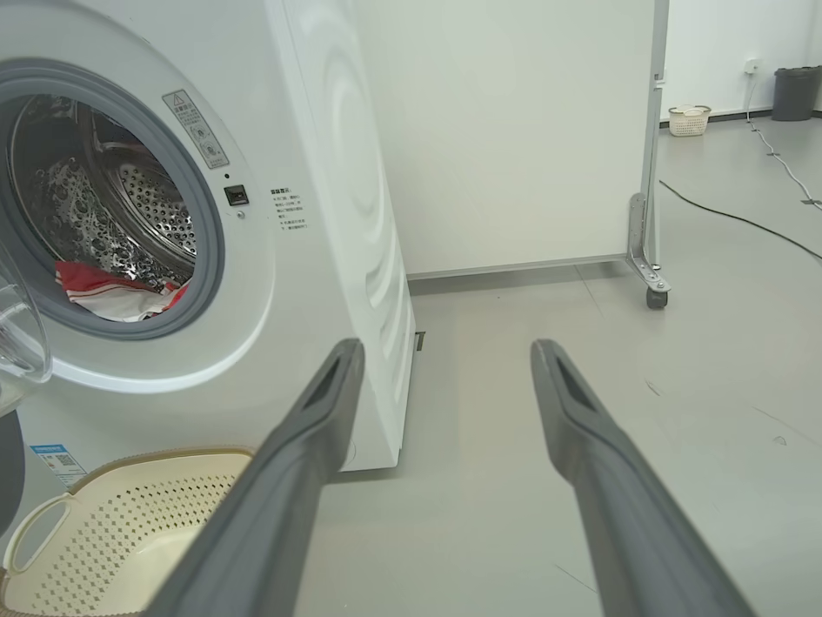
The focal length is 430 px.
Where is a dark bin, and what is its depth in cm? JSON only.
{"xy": [794, 92], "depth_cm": 210.4}
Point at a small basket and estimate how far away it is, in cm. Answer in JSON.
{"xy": [690, 120], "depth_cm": 223.1}
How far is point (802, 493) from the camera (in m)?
0.503
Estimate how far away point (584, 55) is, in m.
0.808
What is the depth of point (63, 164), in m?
0.537
